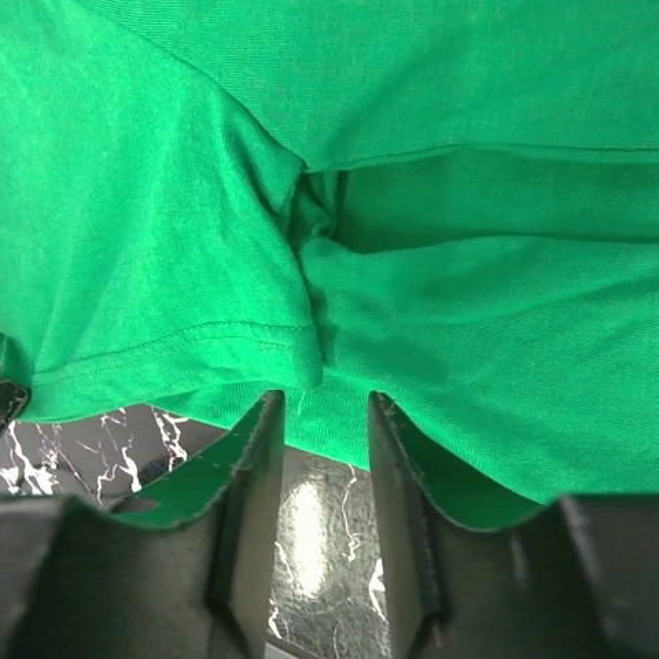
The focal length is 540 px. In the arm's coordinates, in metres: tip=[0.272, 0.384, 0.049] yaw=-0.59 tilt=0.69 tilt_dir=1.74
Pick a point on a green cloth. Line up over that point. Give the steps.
Green cloth: pixel (482, 213)
Going straight down, the gripper lands at: (369, 366)
Offset right in the picture ≈ 0.030 m
Offset up in the picture ≈ 0.050 m
Picture right, in the arm's axes = (cos(yaw), sin(yaw)) = (cos(-0.59), sin(-0.59)) = (0.831, -0.556)
Picture up, in the arm's axes = (-sin(yaw), cos(yaw)) = (0.556, 0.831)
Move = offset right · picture right + offset up · picture up = 0.030 · (0.831, -0.556) + 0.050 · (0.556, 0.831) = (0.053, 0.025) m
Target = tip + move = (0.272, 0.384) + (0.053, 0.025) = (0.325, 0.409) m
Distance to move = √(0.053² + 0.025²) = 0.059 m
Lined up already (within 0.02 m)? 0.059 ≥ 0.02, so no
